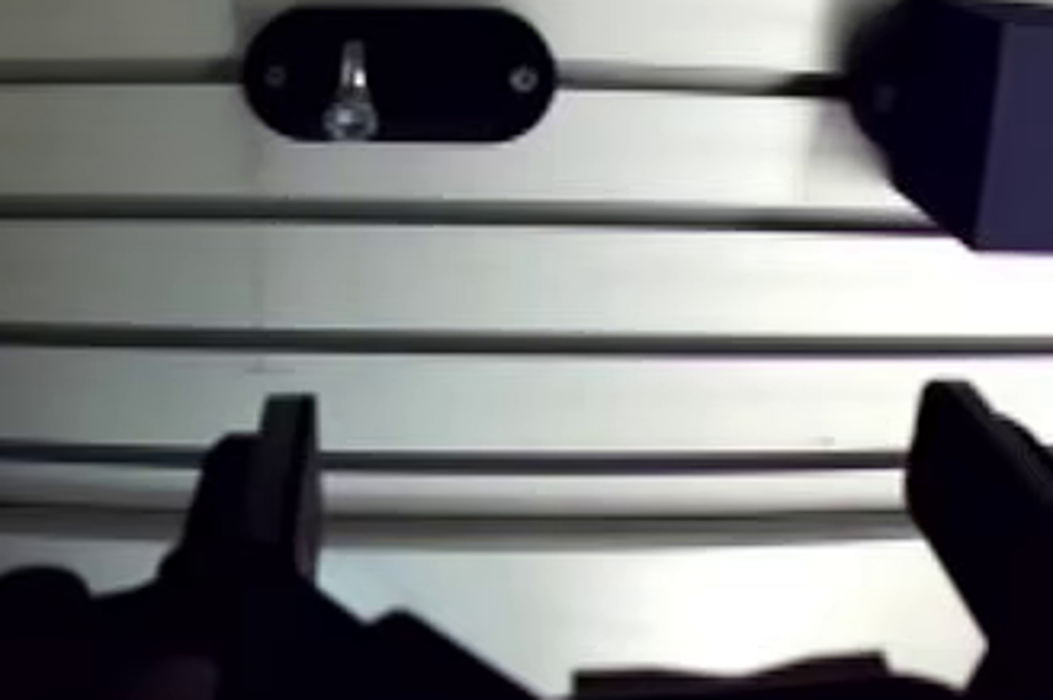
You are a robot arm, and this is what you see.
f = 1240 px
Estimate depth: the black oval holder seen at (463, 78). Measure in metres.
0.401 metres
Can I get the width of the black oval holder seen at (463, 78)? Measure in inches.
1.8 inches
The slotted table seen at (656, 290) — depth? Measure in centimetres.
44.4 centimetres
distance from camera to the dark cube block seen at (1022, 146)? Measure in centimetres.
35.1 centimetres
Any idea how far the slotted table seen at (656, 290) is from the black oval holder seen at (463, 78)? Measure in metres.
0.109 metres
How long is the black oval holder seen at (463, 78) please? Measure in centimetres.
10.7 centimetres
